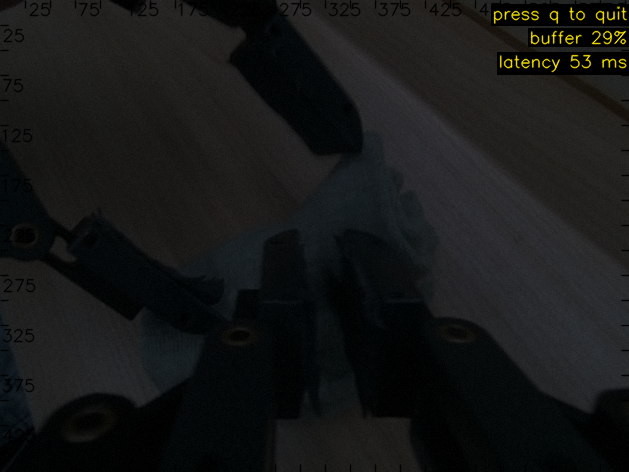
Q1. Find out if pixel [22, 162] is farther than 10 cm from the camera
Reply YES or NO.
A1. YES.

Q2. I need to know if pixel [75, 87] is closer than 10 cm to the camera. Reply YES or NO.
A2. NO.

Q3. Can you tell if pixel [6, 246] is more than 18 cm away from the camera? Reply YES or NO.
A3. NO.

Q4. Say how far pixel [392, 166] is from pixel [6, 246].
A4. Roughly 11.9 cm.

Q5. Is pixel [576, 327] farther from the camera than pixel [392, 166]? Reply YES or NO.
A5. NO.

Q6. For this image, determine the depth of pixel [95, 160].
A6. I'd estimate 17.4 cm.

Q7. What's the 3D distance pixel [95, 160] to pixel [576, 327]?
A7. About 18.3 cm, straight-line.

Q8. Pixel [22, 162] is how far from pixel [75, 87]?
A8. About 4.4 cm apart.

